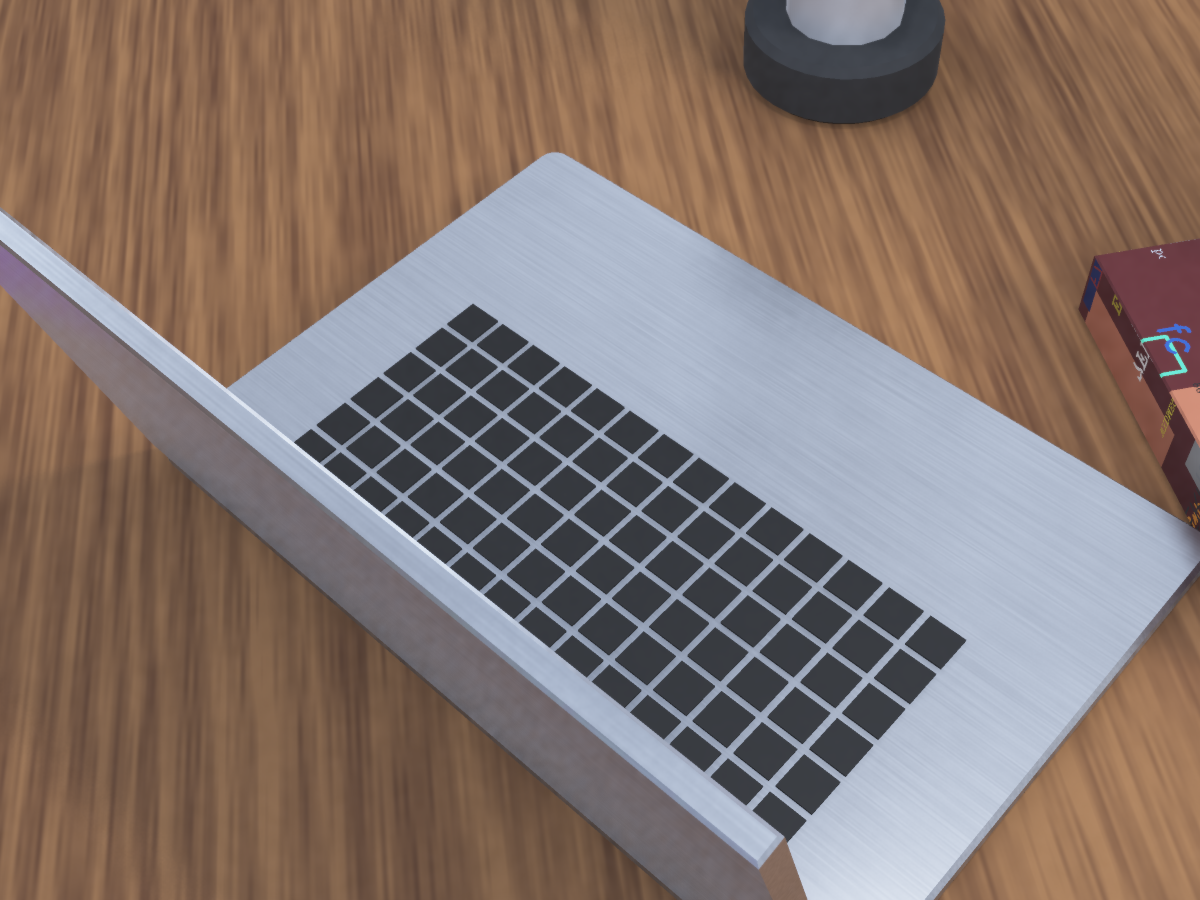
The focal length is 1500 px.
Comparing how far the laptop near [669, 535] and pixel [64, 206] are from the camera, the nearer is the laptop near [669, 535].
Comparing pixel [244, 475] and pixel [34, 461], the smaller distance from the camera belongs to pixel [244, 475].
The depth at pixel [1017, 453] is 60.7 centimetres.
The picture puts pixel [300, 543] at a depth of 47.4 centimetres.
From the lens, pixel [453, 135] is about 76.3 centimetres away.
